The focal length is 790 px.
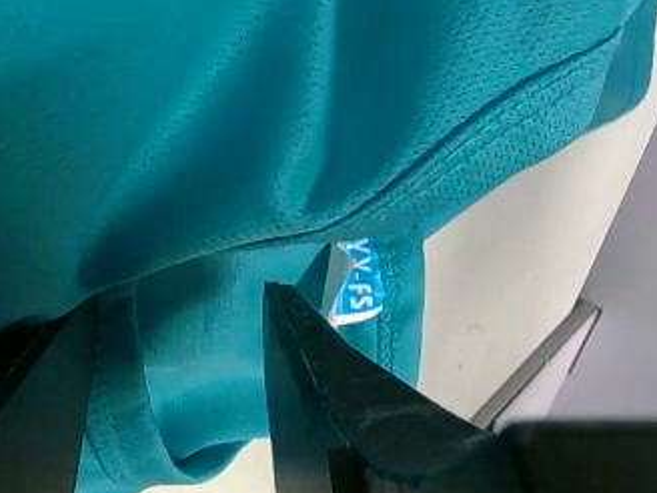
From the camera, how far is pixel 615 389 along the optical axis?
823 millimetres

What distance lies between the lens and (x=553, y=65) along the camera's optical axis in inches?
4.92

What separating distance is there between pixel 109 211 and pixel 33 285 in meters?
0.016

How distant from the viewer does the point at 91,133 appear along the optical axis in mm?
103

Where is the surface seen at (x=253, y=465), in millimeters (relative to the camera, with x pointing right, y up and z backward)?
(-29, -85, -307)

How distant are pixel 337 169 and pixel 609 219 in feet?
1.822

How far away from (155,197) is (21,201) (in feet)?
0.077

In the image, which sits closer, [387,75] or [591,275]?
[387,75]

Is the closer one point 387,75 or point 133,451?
point 387,75

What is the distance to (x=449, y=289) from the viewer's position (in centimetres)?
39.6

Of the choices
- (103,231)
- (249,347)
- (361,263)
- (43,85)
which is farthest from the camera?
(361,263)

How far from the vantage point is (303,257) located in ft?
0.592

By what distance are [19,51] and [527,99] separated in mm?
75

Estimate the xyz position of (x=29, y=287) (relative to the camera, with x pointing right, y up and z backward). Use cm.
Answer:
(-4.2, -0.6, -10.7)

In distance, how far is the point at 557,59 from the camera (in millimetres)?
124

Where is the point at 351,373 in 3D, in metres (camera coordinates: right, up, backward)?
(0.003, -0.016, -0.099)

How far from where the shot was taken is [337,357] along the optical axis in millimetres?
105

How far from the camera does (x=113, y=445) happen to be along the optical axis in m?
0.155

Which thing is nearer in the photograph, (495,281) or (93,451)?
(93,451)

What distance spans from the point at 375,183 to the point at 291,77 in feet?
0.068

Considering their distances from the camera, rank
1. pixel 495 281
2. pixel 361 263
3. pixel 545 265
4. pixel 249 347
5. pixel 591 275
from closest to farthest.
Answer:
pixel 249 347
pixel 361 263
pixel 495 281
pixel 545 265
pixel 591 275

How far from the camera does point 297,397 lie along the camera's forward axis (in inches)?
3.82

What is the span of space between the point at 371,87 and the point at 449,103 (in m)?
0.012
